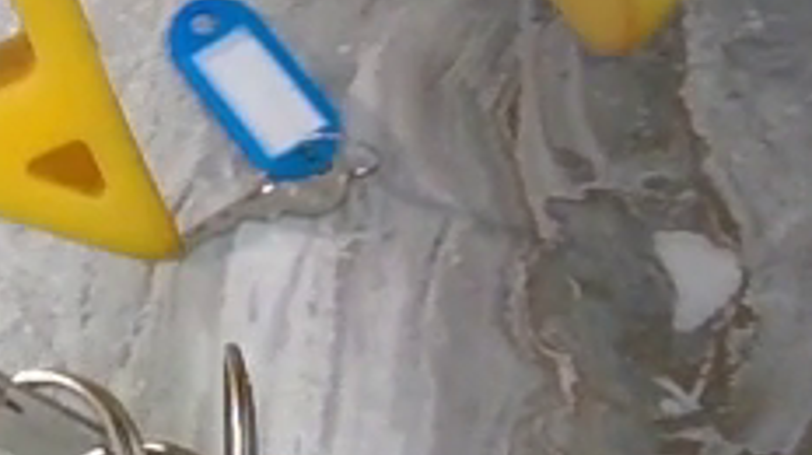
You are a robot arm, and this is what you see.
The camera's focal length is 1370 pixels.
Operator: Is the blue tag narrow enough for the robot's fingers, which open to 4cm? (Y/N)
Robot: Y
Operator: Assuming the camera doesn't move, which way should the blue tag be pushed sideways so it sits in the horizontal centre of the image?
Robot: right
